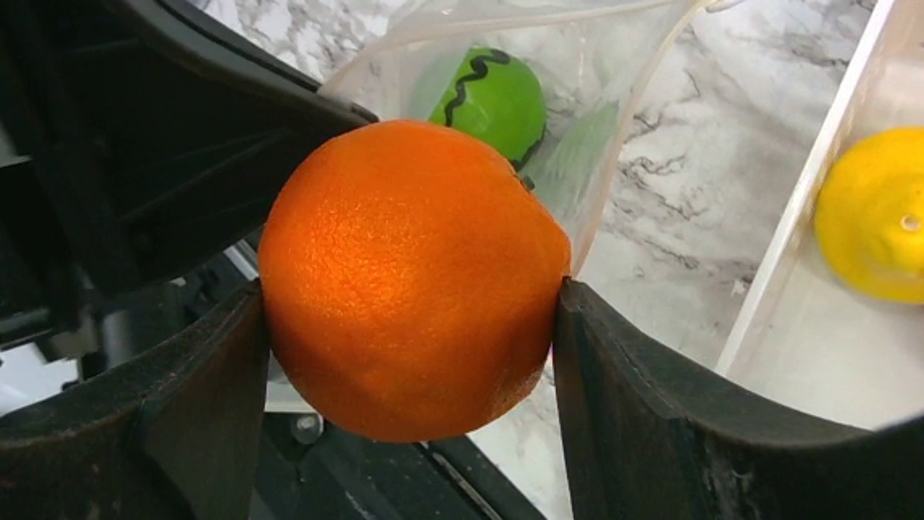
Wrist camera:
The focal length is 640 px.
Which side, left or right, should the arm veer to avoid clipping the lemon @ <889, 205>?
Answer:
left
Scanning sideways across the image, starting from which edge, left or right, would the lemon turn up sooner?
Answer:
right
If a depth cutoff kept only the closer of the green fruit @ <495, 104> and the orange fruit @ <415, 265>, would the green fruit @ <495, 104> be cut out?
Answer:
yes
